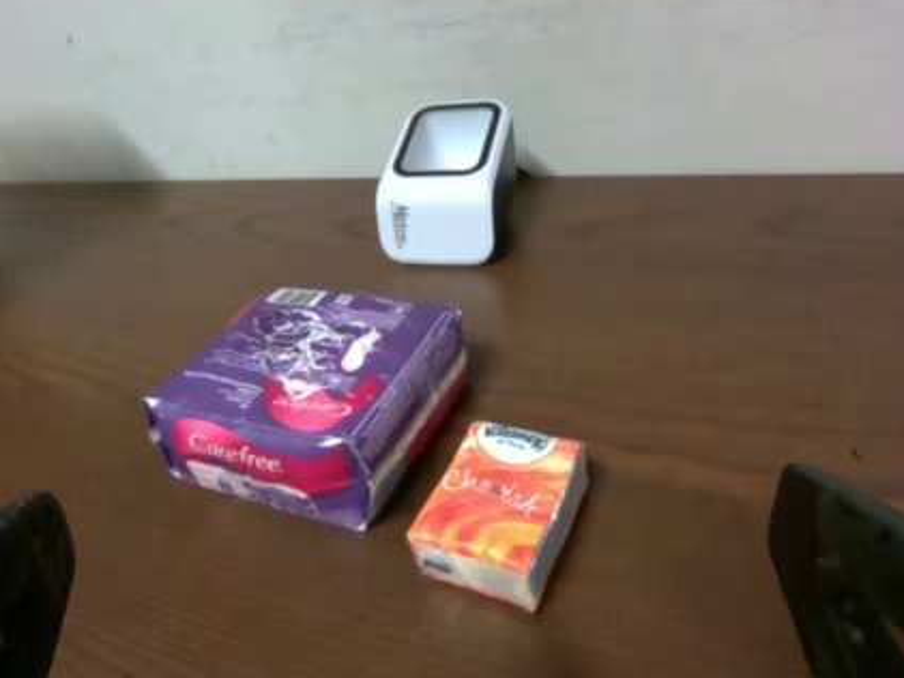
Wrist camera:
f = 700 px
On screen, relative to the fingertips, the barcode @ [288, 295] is higher.
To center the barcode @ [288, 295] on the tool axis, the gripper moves 6.8 cm left and 9.7 cm down.
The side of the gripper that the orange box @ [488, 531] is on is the right.
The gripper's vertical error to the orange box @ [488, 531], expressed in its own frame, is 12.6 cm down.
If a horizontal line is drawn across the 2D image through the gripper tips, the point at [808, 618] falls below it.
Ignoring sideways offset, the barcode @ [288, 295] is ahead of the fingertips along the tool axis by 28.8 cm.
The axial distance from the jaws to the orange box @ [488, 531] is 13.5 cm.
